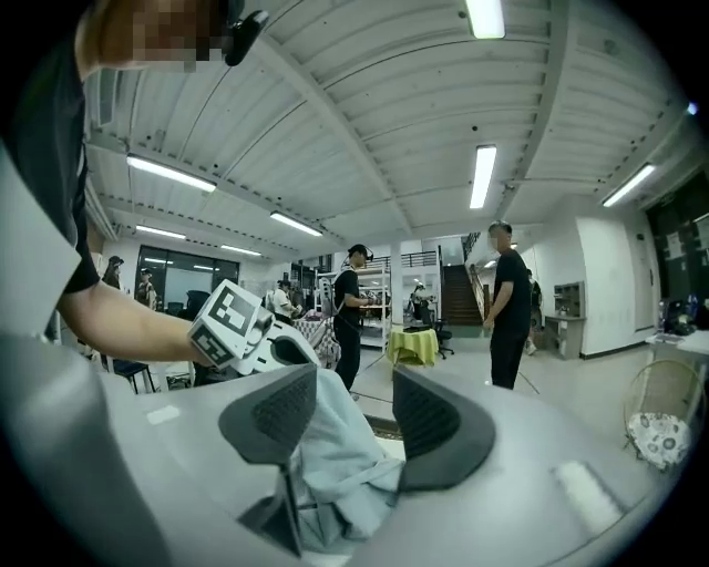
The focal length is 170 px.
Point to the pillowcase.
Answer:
(332,454)

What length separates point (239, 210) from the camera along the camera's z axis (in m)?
2.83

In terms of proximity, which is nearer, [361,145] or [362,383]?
[361,145]

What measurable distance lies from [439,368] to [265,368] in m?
2.96

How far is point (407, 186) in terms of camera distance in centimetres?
237.8

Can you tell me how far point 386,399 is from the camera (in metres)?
1.68

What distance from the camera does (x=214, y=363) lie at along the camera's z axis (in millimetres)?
179

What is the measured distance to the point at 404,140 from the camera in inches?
59.67

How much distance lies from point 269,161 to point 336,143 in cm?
91.7

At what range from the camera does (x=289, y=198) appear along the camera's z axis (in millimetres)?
2678

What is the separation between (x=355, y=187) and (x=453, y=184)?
1.58 metres

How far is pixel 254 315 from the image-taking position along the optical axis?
0.22m

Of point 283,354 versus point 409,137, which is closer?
point 283,354

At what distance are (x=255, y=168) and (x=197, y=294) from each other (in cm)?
190.0

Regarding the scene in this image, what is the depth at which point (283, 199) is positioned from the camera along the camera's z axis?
2691 mm

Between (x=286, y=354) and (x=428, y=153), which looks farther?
(x=428, y=153)

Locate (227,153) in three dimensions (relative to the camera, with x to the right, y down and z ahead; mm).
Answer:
(-1586, -1654, 1482)

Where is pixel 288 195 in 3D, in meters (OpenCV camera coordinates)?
(-1.115, -1.532, 2.583)
